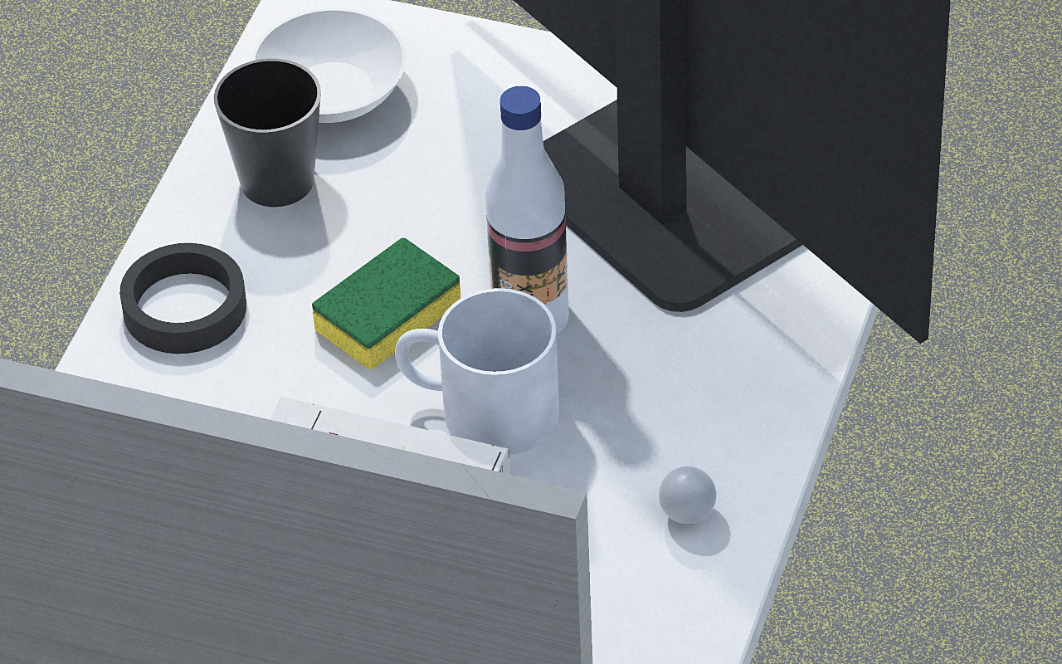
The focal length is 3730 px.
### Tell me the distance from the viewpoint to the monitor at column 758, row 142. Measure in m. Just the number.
2.83

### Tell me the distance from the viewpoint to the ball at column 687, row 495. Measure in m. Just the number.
2.74

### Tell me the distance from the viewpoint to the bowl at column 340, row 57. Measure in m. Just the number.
3.12

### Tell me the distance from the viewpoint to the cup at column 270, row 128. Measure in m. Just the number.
3.03

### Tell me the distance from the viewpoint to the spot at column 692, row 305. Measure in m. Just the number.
2.91

